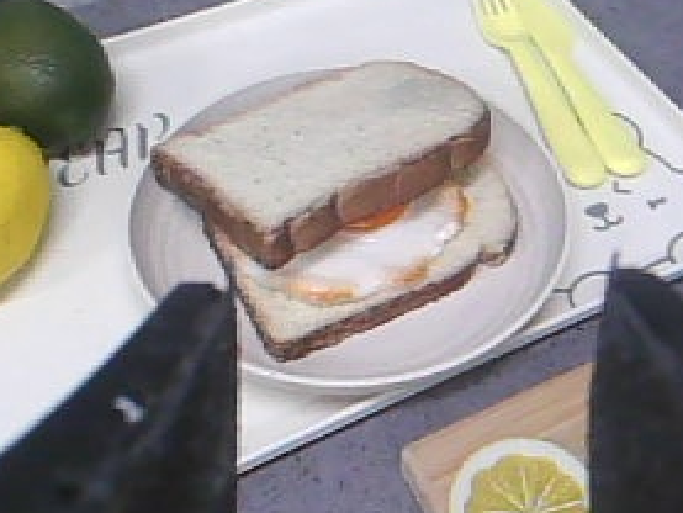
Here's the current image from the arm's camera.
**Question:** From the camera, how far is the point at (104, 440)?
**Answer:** Depth: 0.087m.

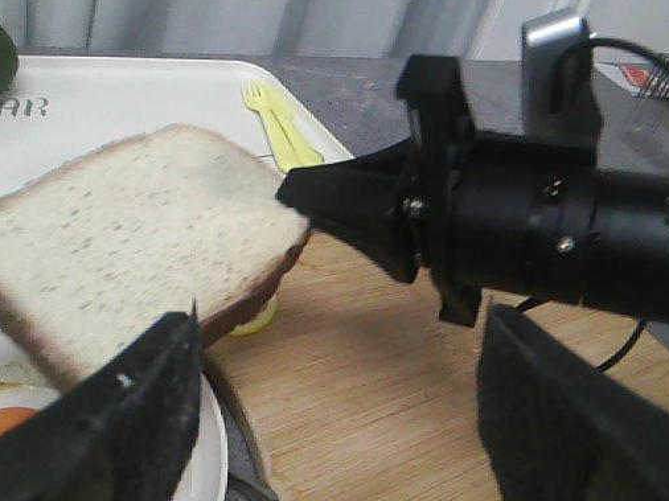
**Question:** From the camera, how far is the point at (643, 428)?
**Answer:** Depth: 0.075m.

